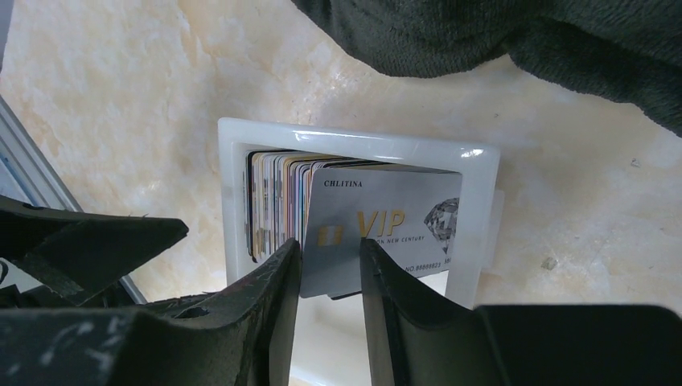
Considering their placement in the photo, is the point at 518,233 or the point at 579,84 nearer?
the point at 579,84

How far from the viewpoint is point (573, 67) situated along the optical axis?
12.7 cm

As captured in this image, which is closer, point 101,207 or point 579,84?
point 579,84

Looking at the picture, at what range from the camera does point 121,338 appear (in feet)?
0.10

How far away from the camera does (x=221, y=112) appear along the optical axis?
260 millimetres

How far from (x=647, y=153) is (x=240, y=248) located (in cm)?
19.3

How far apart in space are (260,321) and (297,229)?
3.20 inches

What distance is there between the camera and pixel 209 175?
281 millimetres

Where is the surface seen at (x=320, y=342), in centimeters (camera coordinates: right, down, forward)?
(-1.4, 10.3, 24.1)

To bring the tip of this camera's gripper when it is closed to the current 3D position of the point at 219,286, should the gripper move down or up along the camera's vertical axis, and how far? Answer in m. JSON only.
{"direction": "down", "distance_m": 0.061}

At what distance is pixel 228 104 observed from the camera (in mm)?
254

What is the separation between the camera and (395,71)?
17.1 centimetres

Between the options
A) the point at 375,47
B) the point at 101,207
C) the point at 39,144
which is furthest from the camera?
the point at 39,144

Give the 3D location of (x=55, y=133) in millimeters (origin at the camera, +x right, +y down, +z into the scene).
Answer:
(-308, -67, 371)

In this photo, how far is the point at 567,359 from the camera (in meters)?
0.03

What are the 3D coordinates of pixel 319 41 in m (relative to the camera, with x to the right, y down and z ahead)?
(-0.013, -0.093, 0.210)

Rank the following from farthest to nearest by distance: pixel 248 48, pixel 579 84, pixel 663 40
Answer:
pixel 248 48 > pixel 579 84 > pixel 663 40

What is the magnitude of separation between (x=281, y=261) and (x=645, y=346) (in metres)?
0.09

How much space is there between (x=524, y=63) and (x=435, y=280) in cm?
12.4

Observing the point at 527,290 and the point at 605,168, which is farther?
the point at 527,290

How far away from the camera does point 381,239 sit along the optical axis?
14.9cm

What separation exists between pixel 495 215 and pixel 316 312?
0.488 feet

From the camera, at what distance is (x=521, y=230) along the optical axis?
185 mm

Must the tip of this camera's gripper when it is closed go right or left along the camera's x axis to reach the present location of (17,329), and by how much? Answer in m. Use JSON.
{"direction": "left", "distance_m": 0.027}

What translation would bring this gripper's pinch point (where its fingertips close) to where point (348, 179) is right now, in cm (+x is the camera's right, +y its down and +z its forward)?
(0.7, -2.6, -1.5)

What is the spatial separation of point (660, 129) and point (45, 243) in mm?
306

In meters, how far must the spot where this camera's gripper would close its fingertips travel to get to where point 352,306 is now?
0.11
